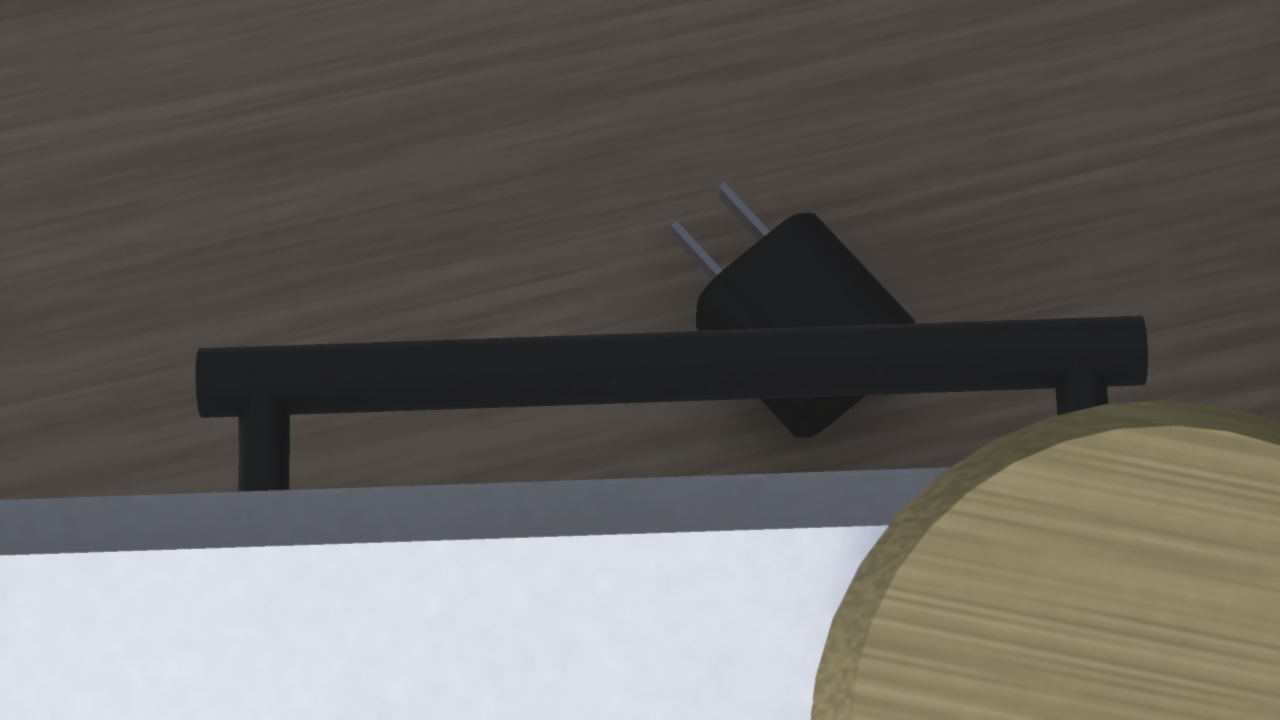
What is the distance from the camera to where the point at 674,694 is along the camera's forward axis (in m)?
0.45

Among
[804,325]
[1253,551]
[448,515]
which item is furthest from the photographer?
[804,325]

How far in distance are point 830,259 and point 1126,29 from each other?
9.1cm

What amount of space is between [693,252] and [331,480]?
86 millimetres

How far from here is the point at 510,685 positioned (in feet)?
1.49

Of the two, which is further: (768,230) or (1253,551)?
(768,230)

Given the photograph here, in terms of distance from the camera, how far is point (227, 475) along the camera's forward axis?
0.68 metres

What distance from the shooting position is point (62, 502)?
0.48 m

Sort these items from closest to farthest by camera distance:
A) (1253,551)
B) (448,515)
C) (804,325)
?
(1253,551), (448,515), (804,325)

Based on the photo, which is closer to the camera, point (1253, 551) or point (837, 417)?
point (1253, 551)

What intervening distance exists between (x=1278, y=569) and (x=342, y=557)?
0.16 metres

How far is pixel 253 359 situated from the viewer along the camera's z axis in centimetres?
52.3

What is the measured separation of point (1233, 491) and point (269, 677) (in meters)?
0.16

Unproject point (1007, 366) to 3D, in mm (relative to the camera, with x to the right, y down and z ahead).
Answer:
(57, 1, 521)

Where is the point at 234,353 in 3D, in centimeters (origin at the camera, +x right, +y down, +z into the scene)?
(-6.3, -0.1, 52.4)

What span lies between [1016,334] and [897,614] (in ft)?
0.60

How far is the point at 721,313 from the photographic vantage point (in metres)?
0.67

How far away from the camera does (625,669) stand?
0.46m

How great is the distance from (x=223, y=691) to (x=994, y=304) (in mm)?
274

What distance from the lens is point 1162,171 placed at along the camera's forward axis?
0.70m

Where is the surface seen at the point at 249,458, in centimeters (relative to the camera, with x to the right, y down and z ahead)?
(-6.0, 1.5, 52.0)

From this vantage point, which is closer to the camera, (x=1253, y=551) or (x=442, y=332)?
(x=1253, y=551)

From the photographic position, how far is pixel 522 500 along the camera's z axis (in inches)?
18.76
